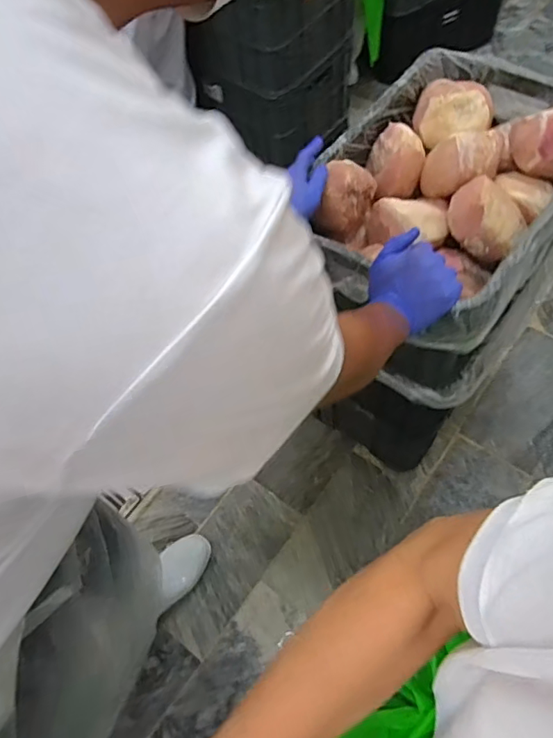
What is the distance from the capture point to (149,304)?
176 millimetres

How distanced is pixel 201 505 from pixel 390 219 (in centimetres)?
86.6

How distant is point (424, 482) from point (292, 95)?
3.369 feet

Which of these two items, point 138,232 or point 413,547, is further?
point 413,547

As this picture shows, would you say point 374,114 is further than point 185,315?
Yes

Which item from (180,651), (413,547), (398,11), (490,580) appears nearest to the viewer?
(490,580)

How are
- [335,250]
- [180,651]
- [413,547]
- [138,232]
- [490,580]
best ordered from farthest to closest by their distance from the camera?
1. [180,651]
2. [335,250]
3. [413,547]
4. [490,580]
5. [138,232]

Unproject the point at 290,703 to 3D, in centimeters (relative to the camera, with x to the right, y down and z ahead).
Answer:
(0.7, 17.6, 27.5)

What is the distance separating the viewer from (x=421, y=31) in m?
1.791

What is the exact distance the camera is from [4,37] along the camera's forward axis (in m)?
0.157

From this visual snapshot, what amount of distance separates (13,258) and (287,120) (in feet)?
4.431

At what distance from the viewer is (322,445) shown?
139.0cm

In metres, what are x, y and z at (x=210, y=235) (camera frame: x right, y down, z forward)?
(-0.023, -0.046, 0.182)

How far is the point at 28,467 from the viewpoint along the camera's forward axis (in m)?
0.212

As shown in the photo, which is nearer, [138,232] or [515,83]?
[138,232]

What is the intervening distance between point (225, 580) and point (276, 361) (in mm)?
1144

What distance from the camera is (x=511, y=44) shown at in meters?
1.882

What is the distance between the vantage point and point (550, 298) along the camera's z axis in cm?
148.9

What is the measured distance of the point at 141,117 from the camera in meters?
0.175

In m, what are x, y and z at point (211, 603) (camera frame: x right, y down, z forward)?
(-0.153, 0.553, 1.235)

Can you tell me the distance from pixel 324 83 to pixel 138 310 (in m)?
1.417

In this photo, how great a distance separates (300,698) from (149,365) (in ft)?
0.674

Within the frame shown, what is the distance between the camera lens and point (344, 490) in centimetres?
131.5
